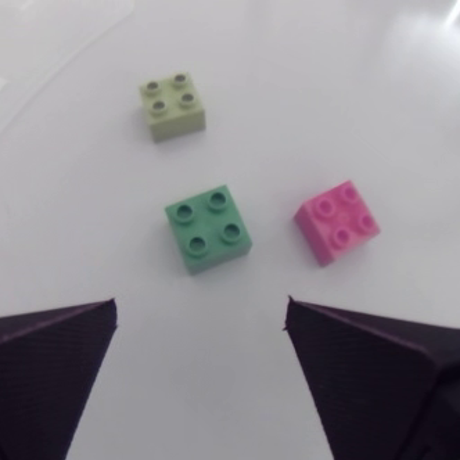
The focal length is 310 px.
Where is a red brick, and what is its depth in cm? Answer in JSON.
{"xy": [337, 220], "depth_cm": 14.0}
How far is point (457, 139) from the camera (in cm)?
17.3
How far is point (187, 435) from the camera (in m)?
0.13
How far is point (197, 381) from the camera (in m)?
0.14
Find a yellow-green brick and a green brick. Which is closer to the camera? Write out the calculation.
Yellow-green brick: pixel (172, 105), depth: about 16.2 cm
Green brick: pixel (209, 227), depth: about 14.1 cm
Depths: 14.1 < 16.2
Closer: green brick
